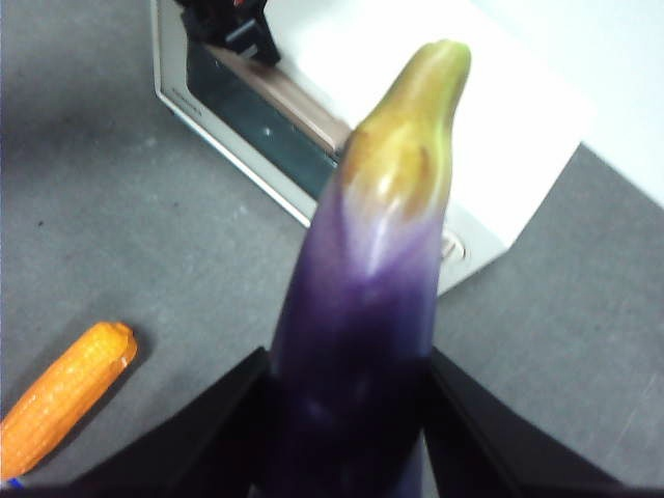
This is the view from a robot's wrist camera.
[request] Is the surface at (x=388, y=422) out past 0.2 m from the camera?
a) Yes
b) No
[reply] b)
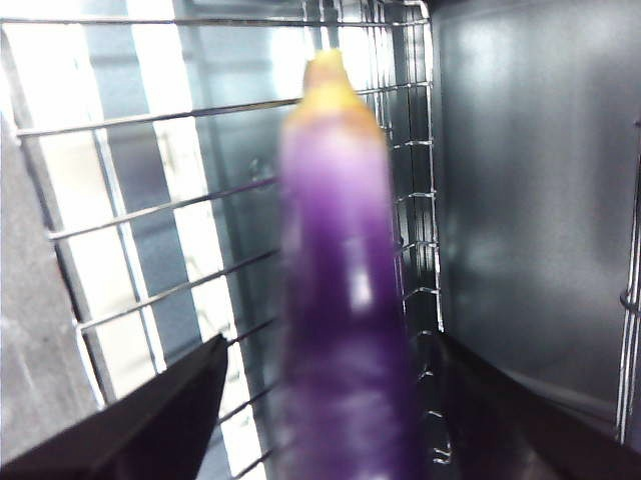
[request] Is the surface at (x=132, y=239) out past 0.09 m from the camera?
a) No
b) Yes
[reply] b)
